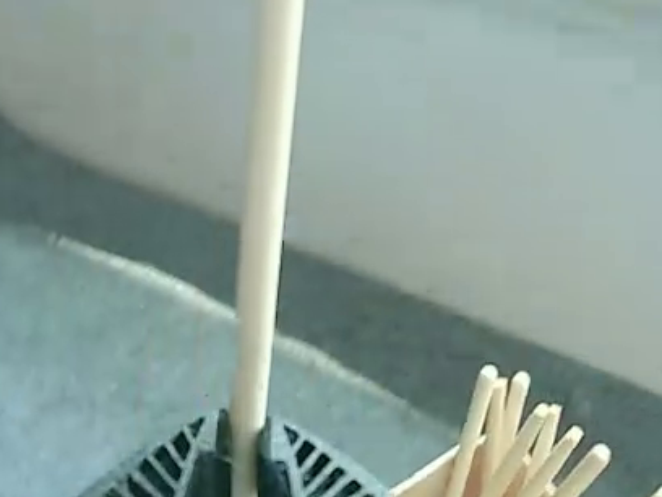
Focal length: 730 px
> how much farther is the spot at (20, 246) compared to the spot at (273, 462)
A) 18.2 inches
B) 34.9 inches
A
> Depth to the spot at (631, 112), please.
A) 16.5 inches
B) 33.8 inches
A
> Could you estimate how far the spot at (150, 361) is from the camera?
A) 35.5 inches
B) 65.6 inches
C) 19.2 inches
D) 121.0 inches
C
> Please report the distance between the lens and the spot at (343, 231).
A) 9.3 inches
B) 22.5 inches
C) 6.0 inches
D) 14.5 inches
B
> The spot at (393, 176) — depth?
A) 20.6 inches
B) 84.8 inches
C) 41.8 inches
A
